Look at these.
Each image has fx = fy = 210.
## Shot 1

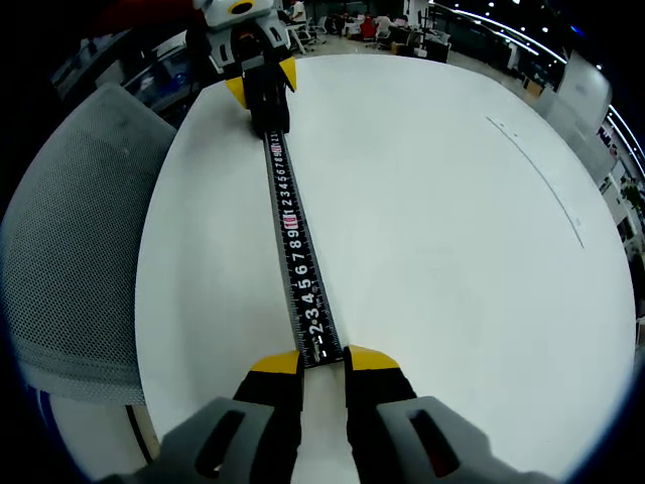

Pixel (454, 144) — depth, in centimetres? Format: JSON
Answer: {"answer_cm": 22.0}
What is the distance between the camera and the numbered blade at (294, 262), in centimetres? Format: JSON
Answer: {"answer_cm": 14.8}
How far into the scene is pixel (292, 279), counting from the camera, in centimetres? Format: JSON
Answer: {"answer_cm": 14.1}
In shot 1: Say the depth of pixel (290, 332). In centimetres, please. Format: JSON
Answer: {"answer_cm": 13.4}
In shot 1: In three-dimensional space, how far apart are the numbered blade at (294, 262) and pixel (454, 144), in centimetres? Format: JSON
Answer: {"answer_cm": 25.3}
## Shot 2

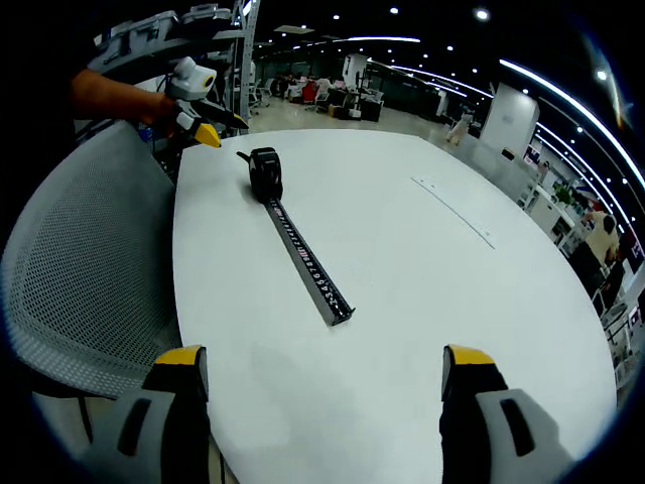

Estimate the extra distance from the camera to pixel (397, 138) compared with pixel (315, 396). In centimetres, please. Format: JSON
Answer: {"answer_cm": 70.8}
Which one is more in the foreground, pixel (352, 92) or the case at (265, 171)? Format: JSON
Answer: {"answer": "case at (265, 171)"}
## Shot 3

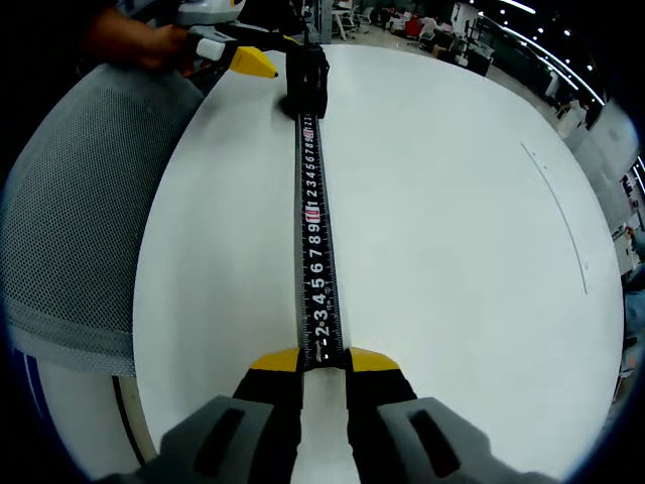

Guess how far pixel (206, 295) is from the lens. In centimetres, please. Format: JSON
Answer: {"answer_cm": 14.0}
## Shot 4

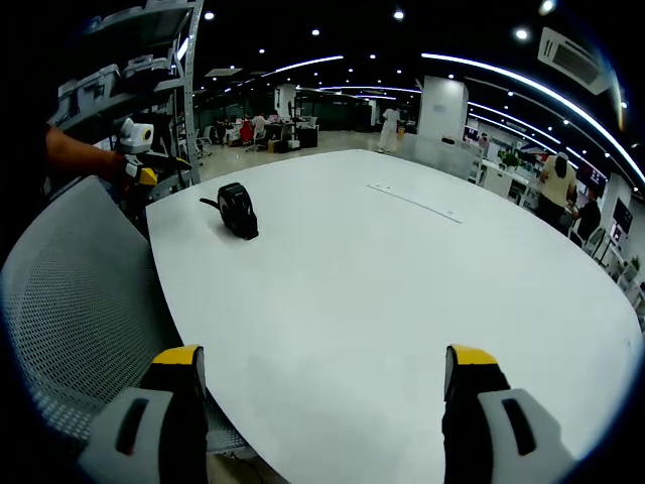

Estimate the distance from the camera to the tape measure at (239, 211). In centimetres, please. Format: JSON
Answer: {"answer_cm": 34.2}
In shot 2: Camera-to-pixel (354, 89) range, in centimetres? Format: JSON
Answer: {"answer_cm": 403.1}
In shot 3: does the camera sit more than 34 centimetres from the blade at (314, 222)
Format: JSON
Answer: {"answer": false}
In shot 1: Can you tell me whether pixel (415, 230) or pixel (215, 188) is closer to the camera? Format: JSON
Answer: {"answer": "pixel (415, 230)"}
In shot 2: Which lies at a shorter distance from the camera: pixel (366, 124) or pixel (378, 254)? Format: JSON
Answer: {"answer": "pixel (378, 254)"}
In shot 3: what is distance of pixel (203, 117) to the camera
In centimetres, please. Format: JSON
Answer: {"answer_cm": 23.5}
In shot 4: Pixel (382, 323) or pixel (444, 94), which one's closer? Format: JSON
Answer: {"answer": "pixel (382, 323)"}
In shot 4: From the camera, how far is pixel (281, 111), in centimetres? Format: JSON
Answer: {"answer_cm": 514.9}
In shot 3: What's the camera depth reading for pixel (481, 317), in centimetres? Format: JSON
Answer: {"answer_cm": 13.3}
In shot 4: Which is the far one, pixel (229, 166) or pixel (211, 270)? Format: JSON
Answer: {"answer": "pixel (229, 166)"}
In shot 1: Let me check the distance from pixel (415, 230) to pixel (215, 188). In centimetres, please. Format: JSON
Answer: {"answer_cm": 19.9}
